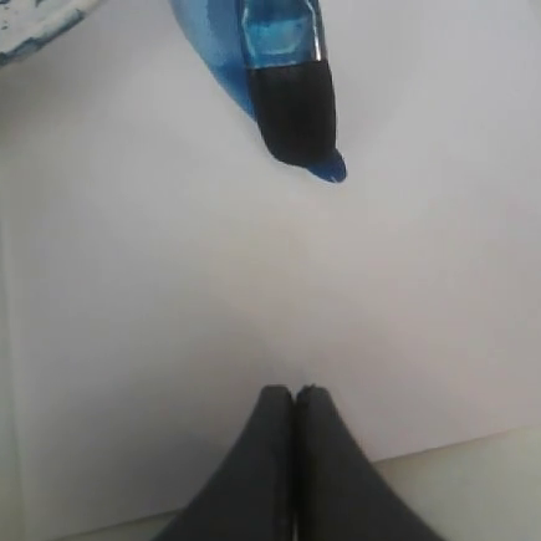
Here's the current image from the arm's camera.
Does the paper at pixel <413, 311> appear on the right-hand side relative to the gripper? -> yes
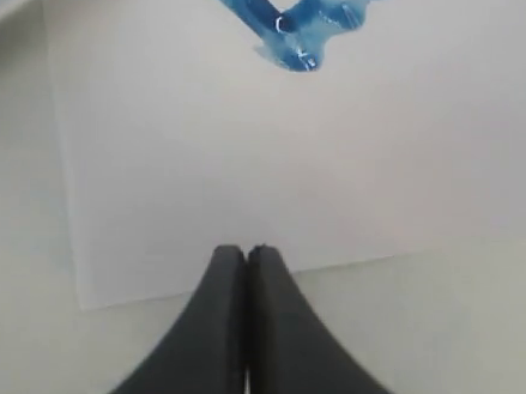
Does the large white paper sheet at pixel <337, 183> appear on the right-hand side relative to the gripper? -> yes
